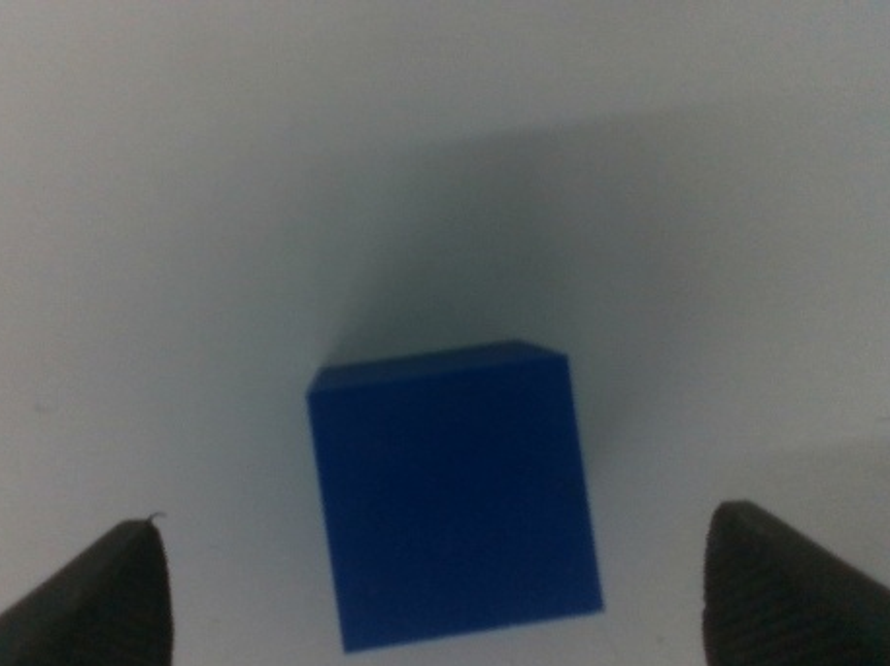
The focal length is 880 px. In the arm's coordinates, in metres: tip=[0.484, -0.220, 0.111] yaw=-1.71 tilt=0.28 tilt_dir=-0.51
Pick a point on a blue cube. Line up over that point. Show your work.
Blue cube: pixel (453, 492)
Spot straight below the gripper: (409, 504)
Offset right in the picture: about 0.008 m
Offset up in the picture: about 0.002 m
Picture right, in the arm's axes = (cos(yaw), sin(yaw)) = (cos(-1.71), sin(-1.71)) = (-0.139, -0.990)
Picture up, in the arm's axes = (-sin(yaw), cos(yaw)) = (0.990, -0.139)
Move = offset right * picture right + offset up * picture up = 0.008 * (-0.139, -0.990) + 0.002 * (0.990, -0.139) = (0.001, -0.008) m
Target = tip + move = (0.484, -0.220) + (0.001, -0.008) = (0.485, -0.228) m
Distance to move = sqrt(0.001^2 + (-0.008)^2) = 0.008 m
Already lined up (within 0.02 m)? 0.008 < 0.02, so yes
